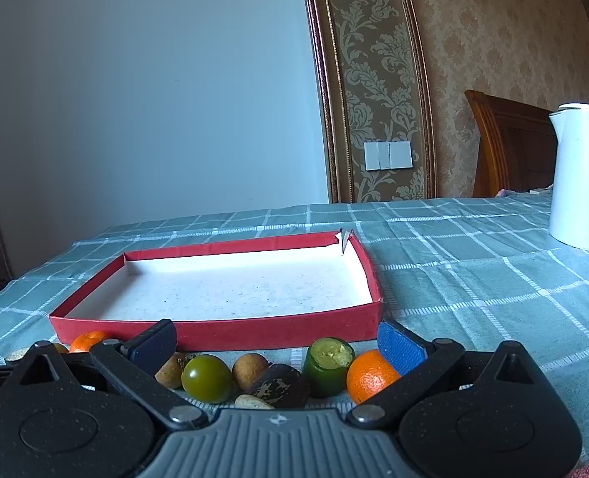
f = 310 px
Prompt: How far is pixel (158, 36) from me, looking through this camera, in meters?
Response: 0.781 meters.

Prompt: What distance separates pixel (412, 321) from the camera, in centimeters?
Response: 25.4 centimeters.

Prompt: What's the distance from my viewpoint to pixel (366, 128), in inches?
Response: 36.0 inches.

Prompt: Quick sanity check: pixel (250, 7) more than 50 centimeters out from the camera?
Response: Yes.

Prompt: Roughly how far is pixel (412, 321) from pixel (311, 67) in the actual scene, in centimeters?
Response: 87.7 centimeters.

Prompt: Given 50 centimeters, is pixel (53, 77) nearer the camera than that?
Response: No.

